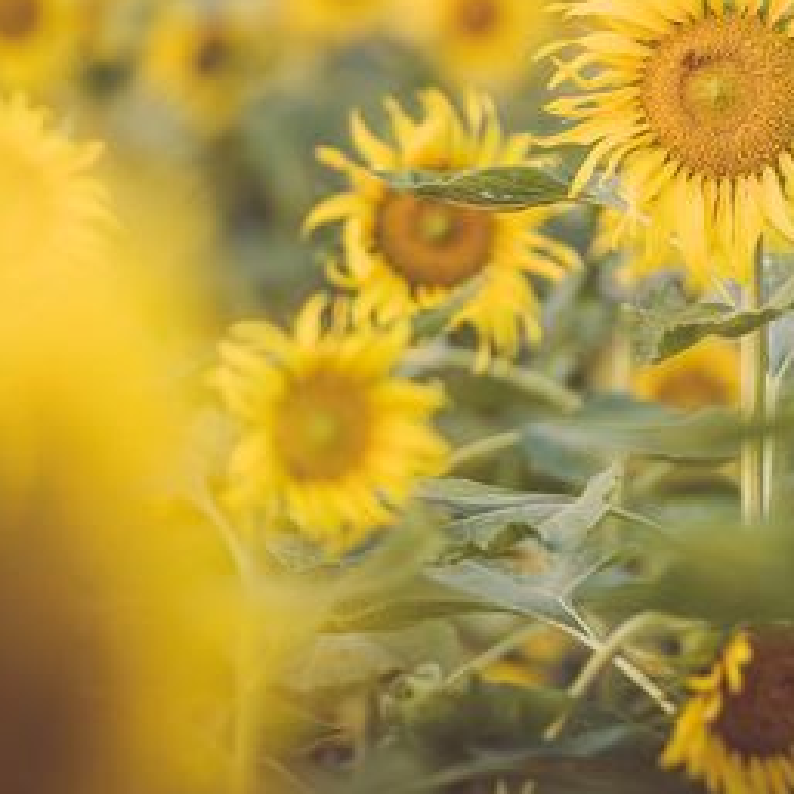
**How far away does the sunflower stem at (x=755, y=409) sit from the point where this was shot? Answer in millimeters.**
Around 1455 mm.

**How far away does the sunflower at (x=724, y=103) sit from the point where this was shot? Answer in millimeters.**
Around 1548 mm.

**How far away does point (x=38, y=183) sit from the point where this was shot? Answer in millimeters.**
Around 1717 mm.

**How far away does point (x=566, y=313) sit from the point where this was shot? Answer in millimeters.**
Around 1848 mm.

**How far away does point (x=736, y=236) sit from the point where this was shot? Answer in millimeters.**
Around 1539 mm.

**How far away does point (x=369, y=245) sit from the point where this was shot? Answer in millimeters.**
Around 1755 mm.

